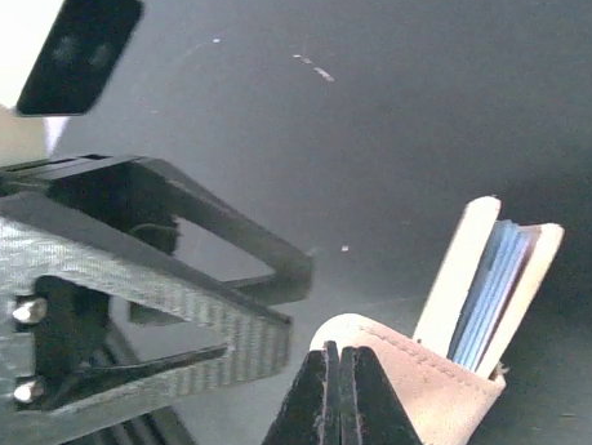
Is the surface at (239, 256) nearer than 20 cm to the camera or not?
No
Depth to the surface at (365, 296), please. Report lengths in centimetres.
23.4 cm
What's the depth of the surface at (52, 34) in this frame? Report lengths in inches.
5.2 in
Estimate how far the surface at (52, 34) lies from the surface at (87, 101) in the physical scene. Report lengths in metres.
0.033 m
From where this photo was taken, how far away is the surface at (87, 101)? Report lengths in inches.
6.4 in
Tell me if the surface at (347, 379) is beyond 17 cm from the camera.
No
